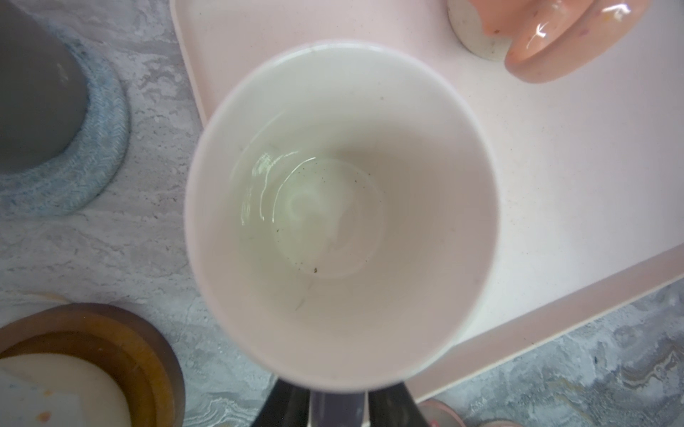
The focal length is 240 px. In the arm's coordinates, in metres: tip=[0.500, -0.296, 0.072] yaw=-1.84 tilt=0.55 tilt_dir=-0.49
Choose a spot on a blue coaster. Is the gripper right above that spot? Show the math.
Blue coaster: at (103, 148)
Where the gripper would land: (325, 303)
Error right in the image ≈ -0.123 m
Error up in the image ≈ 0.084 m
Image right, in the arm's axes = (cos(yaw), sin(yaw)) = (cos(-1.84), sin(-1.84)) = (-0.266, -0.964)
Image up, in the arm's axes = (-sin(yaw), cos(yaw)) = (0.964, -0.266)
Move = error right · image right + error up · image up = -0.123 · (-0.266, -0.964) + 0.084 · (0.964, -0.266) = (0.114, 0.096) m
New position = tip + move = (0.500, -0.296) + (0.114, 0.096) = (0.614, -0.200) m
Distance to move = √(0.114² + 0.096²) = 0.149 m
Lined up (within 0.02 m)? 0.149 ≥ 0.02, so no
